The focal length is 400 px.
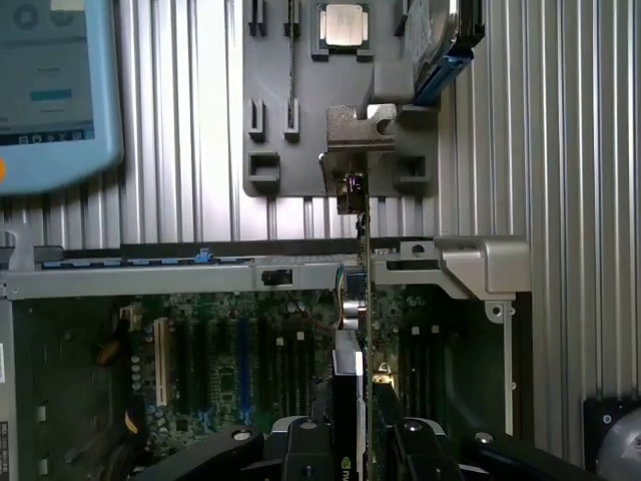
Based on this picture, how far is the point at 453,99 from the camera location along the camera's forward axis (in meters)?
0.43

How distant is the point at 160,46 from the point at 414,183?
307mm

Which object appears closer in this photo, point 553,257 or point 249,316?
point 249,316

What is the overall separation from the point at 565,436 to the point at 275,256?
15.10 inches

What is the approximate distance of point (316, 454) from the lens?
91 mm

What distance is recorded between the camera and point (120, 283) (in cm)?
25.1

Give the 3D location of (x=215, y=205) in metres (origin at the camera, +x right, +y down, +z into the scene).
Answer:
(-0.111, -0.042, 0.422)

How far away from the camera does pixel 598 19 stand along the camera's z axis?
435mm

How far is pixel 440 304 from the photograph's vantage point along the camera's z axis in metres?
0.41

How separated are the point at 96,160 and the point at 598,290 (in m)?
0.55

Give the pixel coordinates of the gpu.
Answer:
[366, 300]

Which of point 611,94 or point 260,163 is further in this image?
point 611,94

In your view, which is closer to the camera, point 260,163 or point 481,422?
point 481,422

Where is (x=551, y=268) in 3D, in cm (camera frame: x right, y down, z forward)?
(25.8, 2.5, 43.5)

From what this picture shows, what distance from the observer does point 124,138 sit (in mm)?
419

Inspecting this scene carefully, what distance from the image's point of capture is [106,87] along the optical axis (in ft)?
1.24

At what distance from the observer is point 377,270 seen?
27.2 cm

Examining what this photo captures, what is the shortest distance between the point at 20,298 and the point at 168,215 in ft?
0.61
